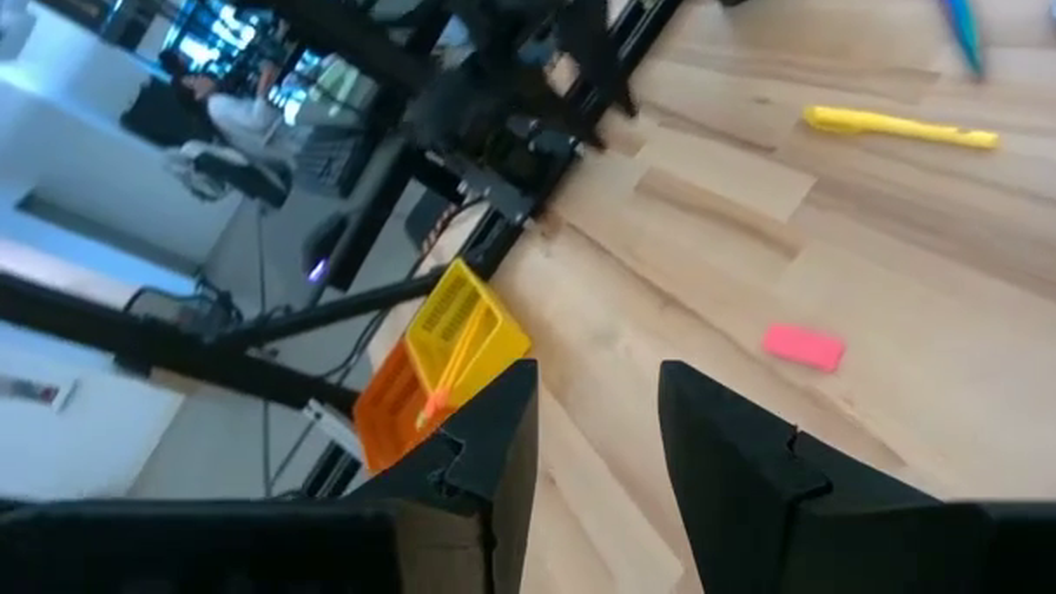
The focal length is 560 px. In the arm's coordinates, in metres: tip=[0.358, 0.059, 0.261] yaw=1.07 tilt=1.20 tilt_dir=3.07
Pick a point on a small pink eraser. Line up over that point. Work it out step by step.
Small pink eraser: at (801, 344)
Going straight down, the gripper lands at: (997, 573)
Error right in the picture ~ -0.052 m
Error up in the picture ~ 0.144 m
Picture right, in the arm's axes = (cos(yaw), sin(yaw)) = (cos(1.07), sin(1.07)) = (0.480, 0.877)
Picture up, in the arm's axes = (-sin(yaw), cos(yaw)) = (-0.877, 0.480)
Move = error right * picture right + error up * picture up = -0.052 * (0.480, 0.877) + 0.144 * (-0.877, 0.480) = (-0.151, 0.024) m
Target = tip + move = (0.358, 0.059) + (-0.151, 0.024) = (0.207, 0.083) m
Distance to move = sqrt((-0.151)**2 + 0.024**2) = 0.153 m
Lined up before moving (within 0.02 m)? 0.153 >= 0.02, so no
